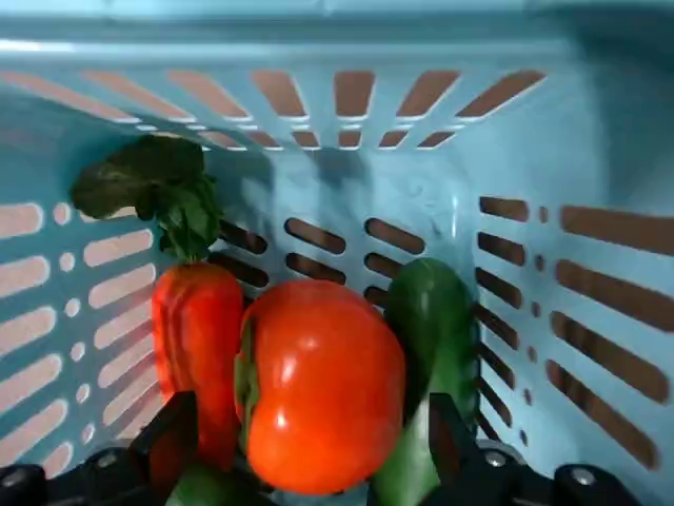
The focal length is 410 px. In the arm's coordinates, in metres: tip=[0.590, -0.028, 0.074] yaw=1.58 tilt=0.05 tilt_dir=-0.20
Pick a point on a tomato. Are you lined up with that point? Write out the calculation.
Tomato: pixel (323, 386)
Where the gripper would land: (316, 397)
Error right in the picture ≈ 0.004 m
Error up in the picture ≈ 0.008 m
Picture right, in the arm's axes = (cos(yaw), sin(yaw)) = (cos(1.58), sin(1.58)) = (-0.009, 1.000)
Picture up, in the arm's axes = (-sin(yaw), cos(yaw)) = (-1.000, -0.009)
Move = error right * picture right + error up * picture up = 0.004 * (-0.009, 1.000) + 0.008 * (-1.000, -0.009) = (-0.008, 0.004) m
New position = tip + move = (0.590, -0.028) + (-0.008, 0.004) = (0.582, -0.024) m
Distance to move = sqrt((-0.008)^2 + 0.004^2) = 0.009 m
Lined up (within 0.02 m)? 0.009 < 0.02, so yes
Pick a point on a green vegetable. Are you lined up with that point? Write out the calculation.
Green vegetable: pixel (430, 370)
Where the gripper would land: (316, 397)
Error right in the picture ≈ 0.050 m
Error up in the picture ≈ -0.002 m
Picture right, in the arm's axes = (cos(yaw), sin(yaw)) = (cos(1.58), sin(1.58)) = (-0.009, 1.000)
Picture up, in the arm's axes = (-sin(yaw), cos(yaw)) = (-1.000, -0.009)
Move = error right * picture right + error up * picture up = 0.050 * (-0.009, 1.000) + (-0.002) * (-1.000, -0.009) = (0.002, 0.050) m
New position = tip + move = (0.590, -0.028) + (0.002, 0.050) = (0.592, 0.022) m
Distance to move = sqrt(0.002^2 + 0.050^2) = 0.050 m
Lined up (within 0.02 m)? 0.050 >= 0.02, so no
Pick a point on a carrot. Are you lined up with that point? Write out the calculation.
Carrot: pixel (197, 354)
Where the gripper would land: (316, 397)
Error right in the picture ≈ -0.053 m
Error up in the picture ≈ 0.006 m
Picture right, in the arm's axes = (cos(yaw), sin(yaw)) = (cos(1.58), sin(1.58)) = (-0.009, 1.000)
Picture up, in the arm's axes = (-sin(yaw), cos(yaw)) = (-1.000, -0.009)
Move = error right * picture right + error up * picture up = -0.053 * (-0.009, 1.000) + 0.006 * (-1.000, -0.009) = (-0.006, -0.053) m
New position = tip + move = (0.590, -0.028) + (-0.006, -0.053) = (0.584, -0.081) m
Distance to move = sqrt((-0.006)^2 + (-0.053)^2) = 0.053 m
Lined up (within 0.02 m)? 0.053 >= 0.02, so no
